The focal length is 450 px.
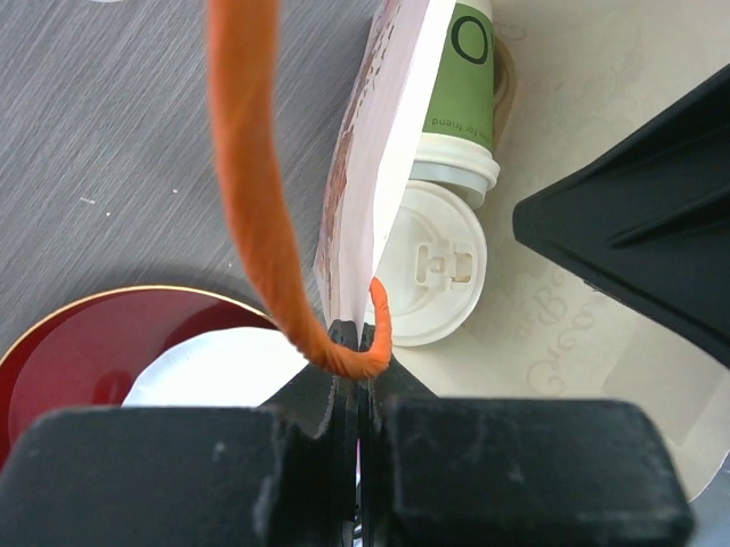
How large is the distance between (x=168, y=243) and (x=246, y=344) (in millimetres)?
106

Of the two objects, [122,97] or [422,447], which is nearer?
[422,447]

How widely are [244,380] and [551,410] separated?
1.215ft

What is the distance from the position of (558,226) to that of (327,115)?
0.275 metres

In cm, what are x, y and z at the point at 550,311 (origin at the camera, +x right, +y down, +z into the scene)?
(10.5, 2.0, 25.4)

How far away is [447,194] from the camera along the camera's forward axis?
232mm

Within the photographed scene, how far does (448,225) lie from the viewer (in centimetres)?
23.1

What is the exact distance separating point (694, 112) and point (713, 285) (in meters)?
0.038

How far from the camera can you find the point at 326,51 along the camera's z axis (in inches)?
13.63

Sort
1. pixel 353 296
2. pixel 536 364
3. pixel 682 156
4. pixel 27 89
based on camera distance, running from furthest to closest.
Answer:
pixel 27 89, pixel 536 364, pixel 353 296, pixel 682 156

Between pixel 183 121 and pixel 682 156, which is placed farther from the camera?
pixel 183 121

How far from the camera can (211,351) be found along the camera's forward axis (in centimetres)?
35.3

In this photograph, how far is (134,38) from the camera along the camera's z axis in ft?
1.068

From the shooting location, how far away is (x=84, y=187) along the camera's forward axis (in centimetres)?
34.6

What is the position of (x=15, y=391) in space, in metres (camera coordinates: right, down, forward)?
(-0.296, 0.098, 0.374)

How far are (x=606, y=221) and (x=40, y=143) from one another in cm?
38.8

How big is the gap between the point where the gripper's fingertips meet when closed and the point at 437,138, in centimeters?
13.5

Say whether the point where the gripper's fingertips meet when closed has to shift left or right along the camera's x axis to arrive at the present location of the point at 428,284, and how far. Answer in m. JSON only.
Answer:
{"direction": "right", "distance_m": 0.036}

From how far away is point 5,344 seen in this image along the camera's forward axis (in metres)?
0.367

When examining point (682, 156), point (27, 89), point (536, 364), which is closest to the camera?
point (682, 156)

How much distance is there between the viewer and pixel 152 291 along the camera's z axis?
0.359 meters

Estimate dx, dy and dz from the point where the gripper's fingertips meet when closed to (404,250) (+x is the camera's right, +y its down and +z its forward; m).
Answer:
(0.023, -0.032, 0.082)

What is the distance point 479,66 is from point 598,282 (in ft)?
0.618

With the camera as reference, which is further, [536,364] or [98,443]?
[536,364]

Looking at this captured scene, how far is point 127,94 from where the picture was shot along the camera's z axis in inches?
13.15

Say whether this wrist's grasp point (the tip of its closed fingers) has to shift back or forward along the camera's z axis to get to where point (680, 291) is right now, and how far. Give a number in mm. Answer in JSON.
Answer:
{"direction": "back", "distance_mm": 56}

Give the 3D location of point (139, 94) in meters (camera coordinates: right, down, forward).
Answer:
(-0.171, -0.138, 0.335)
